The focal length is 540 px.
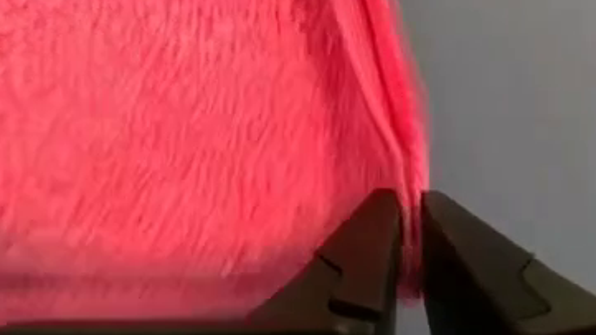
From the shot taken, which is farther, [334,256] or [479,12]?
[479,12]

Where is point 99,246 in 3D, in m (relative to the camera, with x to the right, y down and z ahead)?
(-0.031, 0.012, 0.089)

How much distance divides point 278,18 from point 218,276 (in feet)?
0.187

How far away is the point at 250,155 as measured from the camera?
105 mm

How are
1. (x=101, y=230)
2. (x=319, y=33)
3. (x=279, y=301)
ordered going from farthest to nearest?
(x=319, y=33) → (x=101, y=230) → (x=279, y=301)

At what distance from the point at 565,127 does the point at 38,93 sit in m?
0.141

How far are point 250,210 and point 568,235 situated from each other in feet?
0.304

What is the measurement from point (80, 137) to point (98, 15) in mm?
24

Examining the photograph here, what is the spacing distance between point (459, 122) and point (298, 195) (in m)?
0.054

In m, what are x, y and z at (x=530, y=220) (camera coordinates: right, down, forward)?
(0.061, 0.014, 0.136)

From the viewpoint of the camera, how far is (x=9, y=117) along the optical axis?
0.288 ft

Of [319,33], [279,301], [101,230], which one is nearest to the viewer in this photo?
[279,301]

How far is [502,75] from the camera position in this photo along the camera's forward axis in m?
0.151

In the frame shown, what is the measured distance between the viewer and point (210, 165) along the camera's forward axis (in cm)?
10.1

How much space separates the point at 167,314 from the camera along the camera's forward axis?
3.57 inches

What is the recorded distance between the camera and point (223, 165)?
102mm

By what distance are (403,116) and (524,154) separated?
47 mm

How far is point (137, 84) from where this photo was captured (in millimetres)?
100

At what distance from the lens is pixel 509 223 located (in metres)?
0.132

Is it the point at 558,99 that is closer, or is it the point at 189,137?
the point at 189,137

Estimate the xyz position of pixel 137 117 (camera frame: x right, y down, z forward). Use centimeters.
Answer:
(-2.8, -0.9, 9.8)

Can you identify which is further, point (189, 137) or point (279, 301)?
point (189, 137)

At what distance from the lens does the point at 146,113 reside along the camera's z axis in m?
0.099
